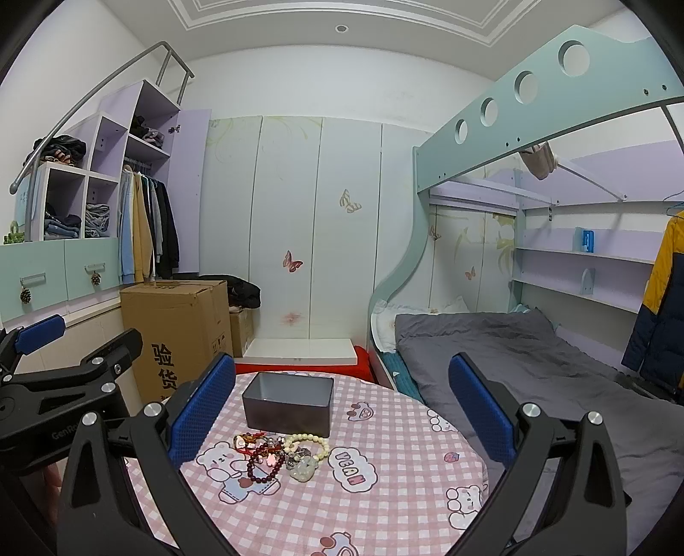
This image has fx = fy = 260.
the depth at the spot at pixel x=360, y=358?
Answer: Around 150.7 cm.
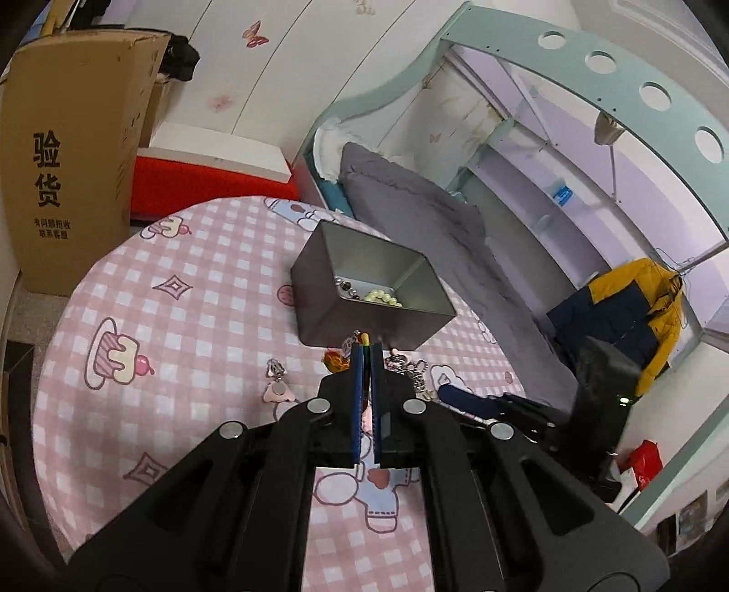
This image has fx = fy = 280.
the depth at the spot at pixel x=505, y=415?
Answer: Around 19.9 cm.
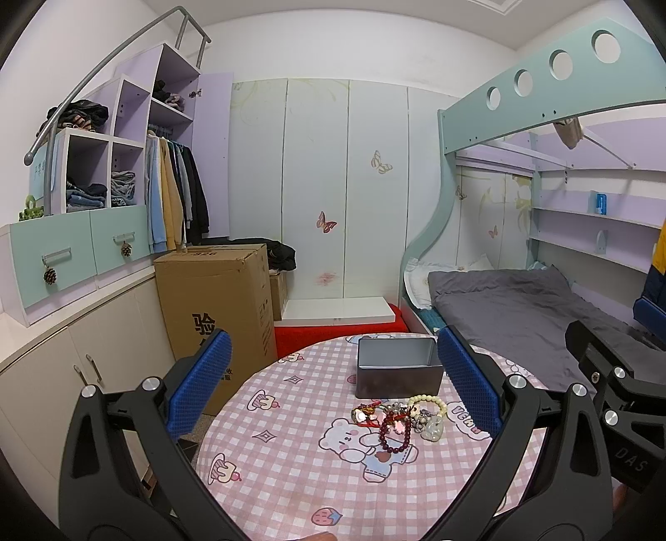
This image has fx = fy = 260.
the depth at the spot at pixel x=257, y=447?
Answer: Around 26.3 cm.
